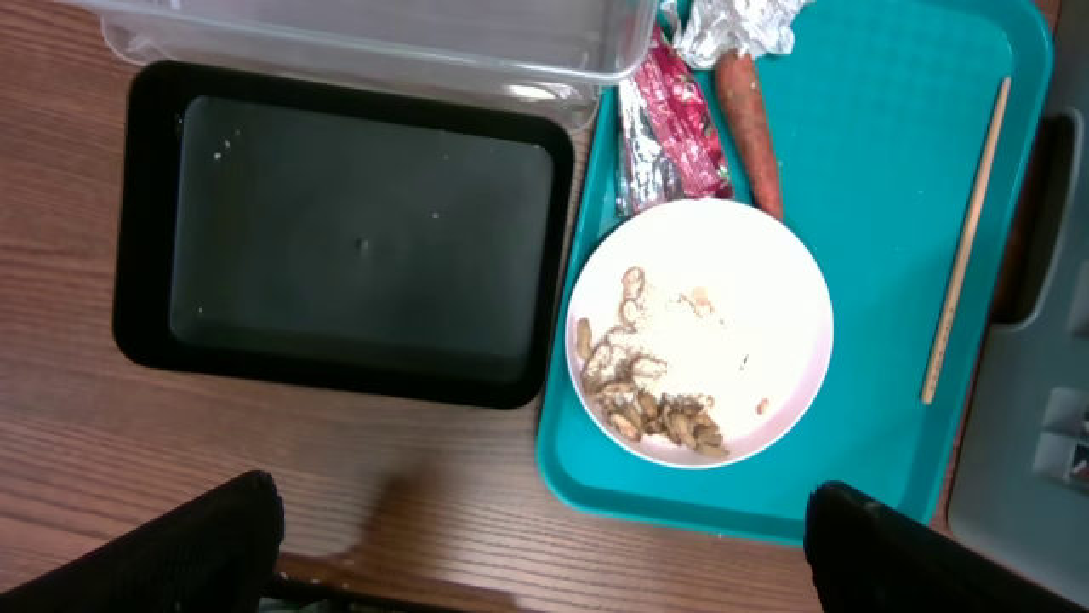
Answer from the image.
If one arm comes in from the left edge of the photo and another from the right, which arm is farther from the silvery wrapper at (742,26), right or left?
left
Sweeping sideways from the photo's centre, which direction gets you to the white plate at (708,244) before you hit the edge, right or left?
right
